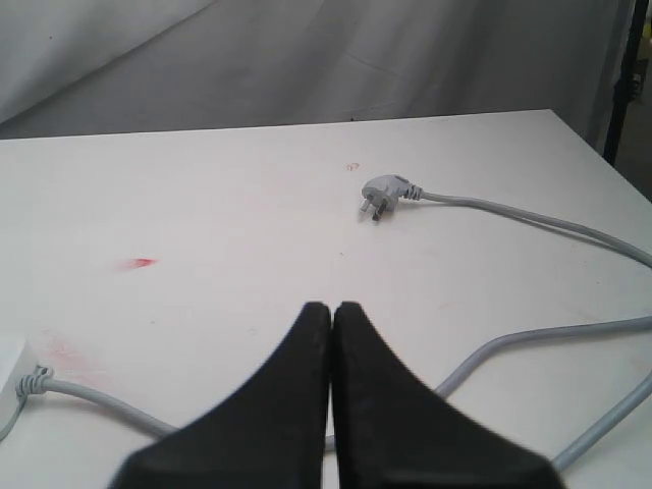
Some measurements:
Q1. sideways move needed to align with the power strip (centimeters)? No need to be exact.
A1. Left: 19 cm.

